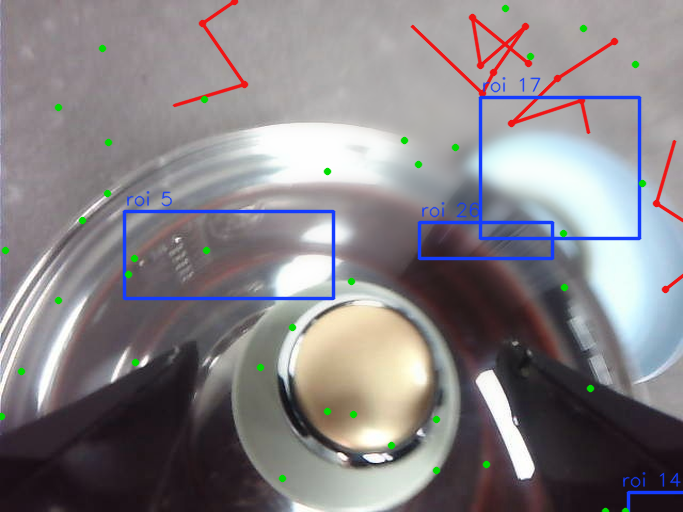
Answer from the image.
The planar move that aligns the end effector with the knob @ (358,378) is 0.002 m right and 0.002 m down.
